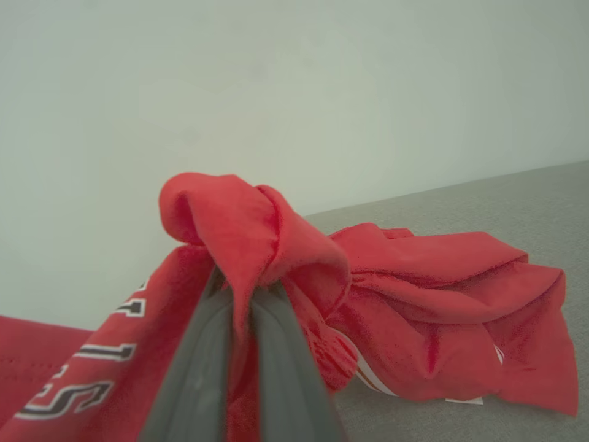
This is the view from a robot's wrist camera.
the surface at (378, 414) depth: 20.9 centimeters
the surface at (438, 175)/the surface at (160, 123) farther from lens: the surface at (438, 175)
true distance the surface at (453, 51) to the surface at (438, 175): 20.9 centimeters
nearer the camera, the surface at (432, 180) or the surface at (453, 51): the surface at (453, 51)
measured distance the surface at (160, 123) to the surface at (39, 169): 21.8 centimeters
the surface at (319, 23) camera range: 46.0 centimeters
